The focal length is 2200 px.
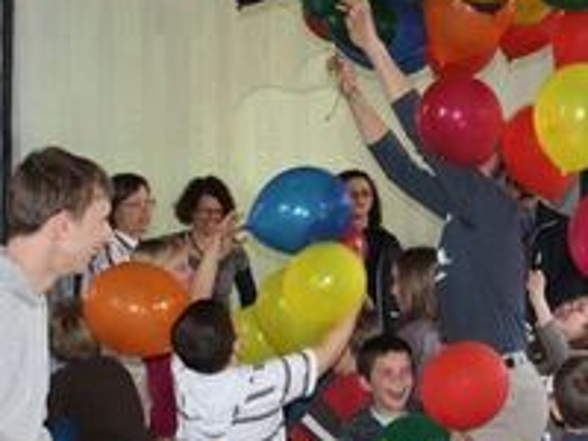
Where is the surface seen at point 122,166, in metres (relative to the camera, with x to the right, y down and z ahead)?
(-0.76, -0.24, 9.95)

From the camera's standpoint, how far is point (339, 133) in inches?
402

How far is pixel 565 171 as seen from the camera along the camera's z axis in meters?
6.12

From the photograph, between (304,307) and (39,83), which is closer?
(304,307)

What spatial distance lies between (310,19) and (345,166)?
3250mm

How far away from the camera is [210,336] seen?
18.4 feet

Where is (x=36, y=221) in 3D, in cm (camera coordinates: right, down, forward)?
(-45, 0, 395)

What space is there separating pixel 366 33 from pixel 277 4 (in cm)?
389

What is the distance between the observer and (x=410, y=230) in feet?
33.9

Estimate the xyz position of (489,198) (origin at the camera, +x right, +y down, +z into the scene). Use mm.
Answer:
(516, -58, 5814)

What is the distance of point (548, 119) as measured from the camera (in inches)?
237

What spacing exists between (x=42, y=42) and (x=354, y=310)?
4361 mm

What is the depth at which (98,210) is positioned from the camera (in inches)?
158

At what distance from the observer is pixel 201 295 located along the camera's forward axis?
6.55 meters

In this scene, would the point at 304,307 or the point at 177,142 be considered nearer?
the point at 304,307

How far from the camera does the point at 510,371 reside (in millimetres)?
5709

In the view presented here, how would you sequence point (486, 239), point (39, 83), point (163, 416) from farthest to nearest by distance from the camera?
point (39, 83)
point (163, 416)
point (486, 239)

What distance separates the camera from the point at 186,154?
32.9ft

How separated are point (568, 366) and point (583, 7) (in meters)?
1.75

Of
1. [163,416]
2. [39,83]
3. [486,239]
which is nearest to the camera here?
[486,239]

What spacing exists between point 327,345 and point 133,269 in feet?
1.91

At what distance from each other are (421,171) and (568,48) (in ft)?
3.20
